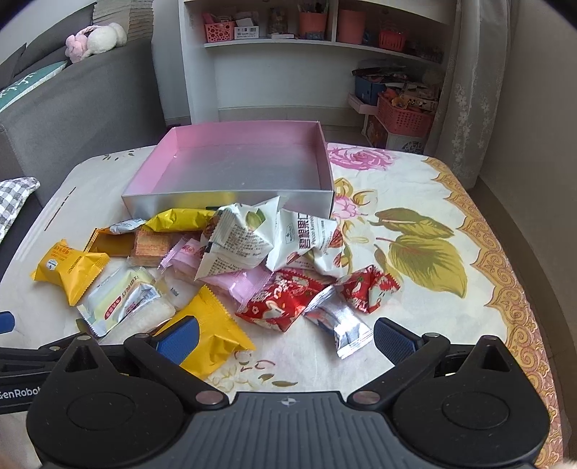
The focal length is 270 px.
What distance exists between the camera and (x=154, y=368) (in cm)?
6.5

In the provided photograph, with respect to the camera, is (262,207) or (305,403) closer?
(305,403)

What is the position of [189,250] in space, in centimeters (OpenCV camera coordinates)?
(-9.6, -0.4, 24.3)

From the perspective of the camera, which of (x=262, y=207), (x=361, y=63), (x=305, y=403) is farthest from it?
(x=361, y=63)

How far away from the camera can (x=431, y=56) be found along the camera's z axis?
74.8 centimetres

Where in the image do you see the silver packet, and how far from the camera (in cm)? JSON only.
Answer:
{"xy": [341, 325], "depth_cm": 21.3}

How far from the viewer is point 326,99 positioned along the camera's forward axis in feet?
3.657

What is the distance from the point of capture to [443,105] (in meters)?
0.655

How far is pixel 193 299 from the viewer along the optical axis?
0.707ft

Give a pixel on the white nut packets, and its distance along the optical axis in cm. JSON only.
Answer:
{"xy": [238, 242], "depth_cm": 19.8}

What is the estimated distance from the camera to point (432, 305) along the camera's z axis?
0.241 metres

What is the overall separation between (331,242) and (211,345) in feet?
0.466

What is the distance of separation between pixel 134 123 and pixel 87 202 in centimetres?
62.8

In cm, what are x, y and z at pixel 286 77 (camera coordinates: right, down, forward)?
(-1.6, -79.9, 101.3)

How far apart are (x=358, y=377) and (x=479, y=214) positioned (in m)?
0.328

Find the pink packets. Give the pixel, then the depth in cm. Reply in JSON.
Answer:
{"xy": [245, 285], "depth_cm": 23.0}

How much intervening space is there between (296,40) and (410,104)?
470mm

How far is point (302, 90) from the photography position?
107.3 cm

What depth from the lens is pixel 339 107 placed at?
3.733 ft

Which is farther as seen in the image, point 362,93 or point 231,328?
point 362,93
